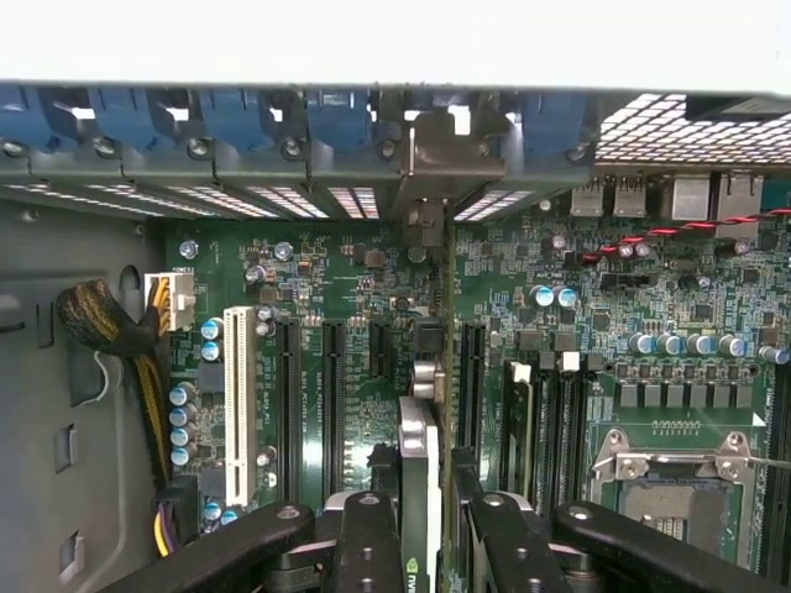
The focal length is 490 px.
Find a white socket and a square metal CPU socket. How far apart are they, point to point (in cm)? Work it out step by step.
White socket: pixel (241, 409), depth ≈ 21.0 cm
Square metal CPU socket: pixel (679, 475), depth ≈ 22.2 cm
Gap across the image ≈ 20.0 cm
Depth gap = 22.2 - 21.0 = 1.2 cm
Distance = √(gap across the image² + depth gap²) = √(20.0² + 1.2²) = 20.0 cm
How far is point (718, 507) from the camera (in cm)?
22.4
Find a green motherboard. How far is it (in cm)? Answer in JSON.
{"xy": [360, 310], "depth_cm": 21.7}
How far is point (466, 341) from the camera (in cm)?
21.5
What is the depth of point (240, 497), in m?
0.210
